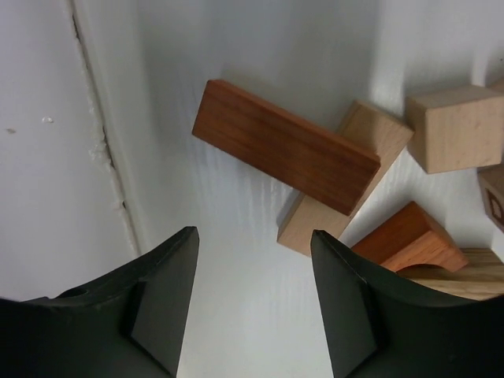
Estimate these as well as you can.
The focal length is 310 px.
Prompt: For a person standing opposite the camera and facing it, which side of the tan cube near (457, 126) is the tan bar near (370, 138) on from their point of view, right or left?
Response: right

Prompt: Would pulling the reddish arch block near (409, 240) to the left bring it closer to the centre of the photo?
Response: yes

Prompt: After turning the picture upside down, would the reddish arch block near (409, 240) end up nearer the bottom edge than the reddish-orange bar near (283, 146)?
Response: no

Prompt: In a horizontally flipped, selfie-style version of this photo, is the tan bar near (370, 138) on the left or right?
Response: left

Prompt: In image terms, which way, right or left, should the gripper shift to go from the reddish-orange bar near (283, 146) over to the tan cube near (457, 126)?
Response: right

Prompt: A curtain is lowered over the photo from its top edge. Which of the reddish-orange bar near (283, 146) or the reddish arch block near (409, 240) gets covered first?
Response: the reddish-orange bar

